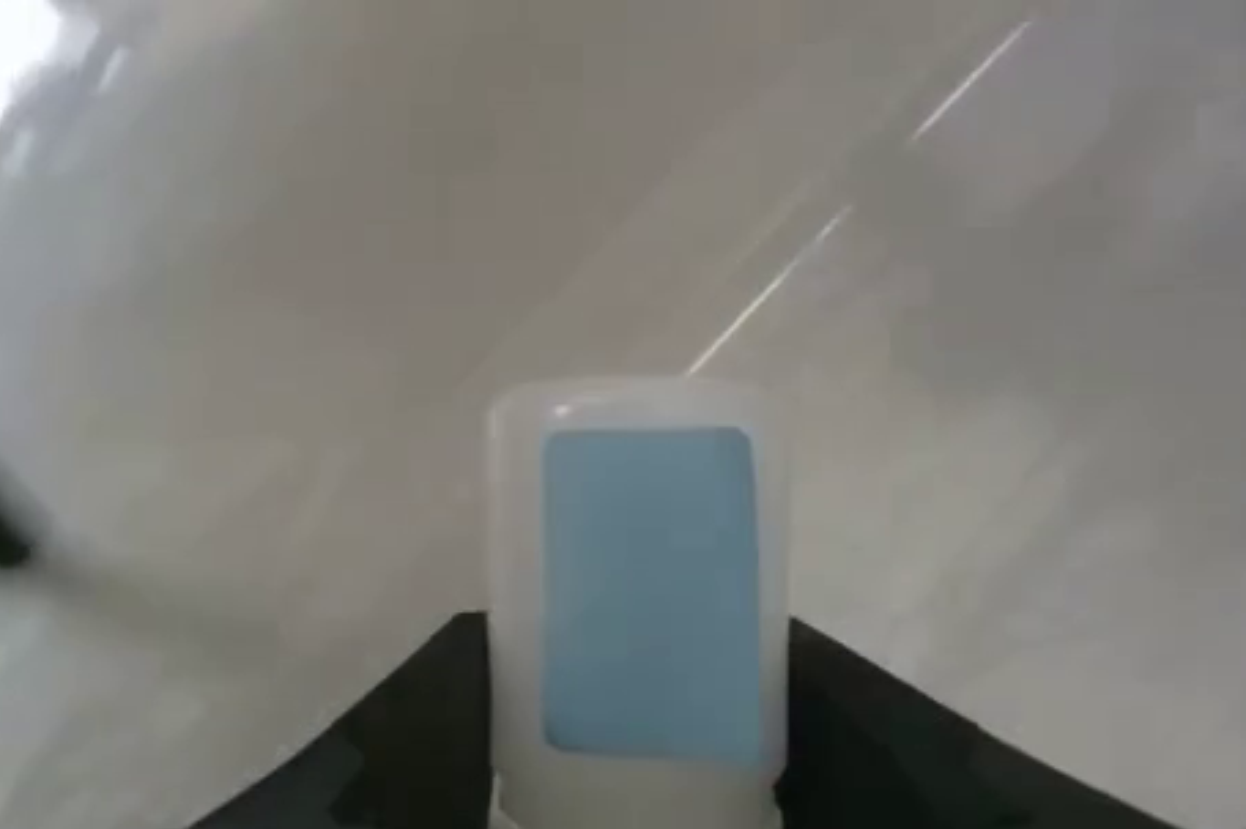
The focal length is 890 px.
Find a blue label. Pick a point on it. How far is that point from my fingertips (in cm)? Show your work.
Where the fingertips would meet: pixel (629, 655), depth ≈ 11.0 cm
Blue label: pixel (642, 581), depth ≈ 8.2 cm
Ahead = object depth - fingertip depth = 8.2 - 11.0 = -2.8 cm
Right of the fingertips ≈ -0.1 cm
Down from the fingertips ≈ -1.2 cm
Straight-line distance = sqrt(ahead^2 + right^2 + down^2) = sqrt((-2.8)^2 + (-0.1)^2 + (-1.2)^2) = 3.0 cm
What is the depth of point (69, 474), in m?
0.190
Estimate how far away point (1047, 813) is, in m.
0.061
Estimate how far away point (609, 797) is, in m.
0.084
